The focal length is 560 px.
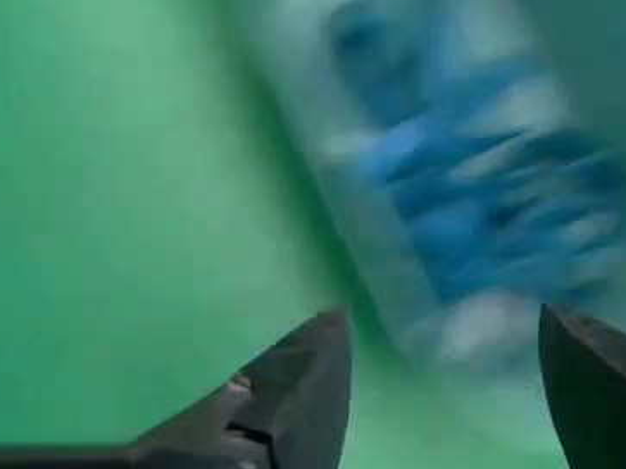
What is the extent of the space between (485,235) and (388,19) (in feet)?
0.458

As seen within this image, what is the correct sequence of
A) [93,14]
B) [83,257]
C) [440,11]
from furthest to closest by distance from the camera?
[440,11], [93,14], [83,257]

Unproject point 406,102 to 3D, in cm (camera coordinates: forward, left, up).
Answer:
(31.7, -5.4, 7.5)

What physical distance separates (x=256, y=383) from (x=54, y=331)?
232 mm

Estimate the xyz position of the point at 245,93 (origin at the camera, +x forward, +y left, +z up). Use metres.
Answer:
(0.316, 0.036, 0.077)

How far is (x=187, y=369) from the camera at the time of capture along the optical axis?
0.282 m

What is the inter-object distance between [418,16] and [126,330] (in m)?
0.238

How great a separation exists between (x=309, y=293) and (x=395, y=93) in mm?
123

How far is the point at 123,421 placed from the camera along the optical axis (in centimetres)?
27.2

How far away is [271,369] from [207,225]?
0.745 ft

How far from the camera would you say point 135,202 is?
0.294 metres

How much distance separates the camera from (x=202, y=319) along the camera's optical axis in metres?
0.288

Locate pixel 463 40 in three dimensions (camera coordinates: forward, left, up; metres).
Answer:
(0.340, -0.094, 0.121)

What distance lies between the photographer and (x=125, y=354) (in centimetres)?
27.8

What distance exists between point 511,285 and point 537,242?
32mm

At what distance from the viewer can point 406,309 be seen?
0.923 feet

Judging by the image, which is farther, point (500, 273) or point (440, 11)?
point (440, 11)

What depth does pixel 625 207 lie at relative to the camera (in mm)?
315

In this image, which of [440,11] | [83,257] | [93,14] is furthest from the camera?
[440,11]

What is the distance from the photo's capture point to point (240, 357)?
0.943ft

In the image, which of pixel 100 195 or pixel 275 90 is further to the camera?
pixel 275 90

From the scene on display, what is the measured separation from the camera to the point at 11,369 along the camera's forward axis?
26.9 centimetres

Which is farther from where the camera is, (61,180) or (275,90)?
(275,90)
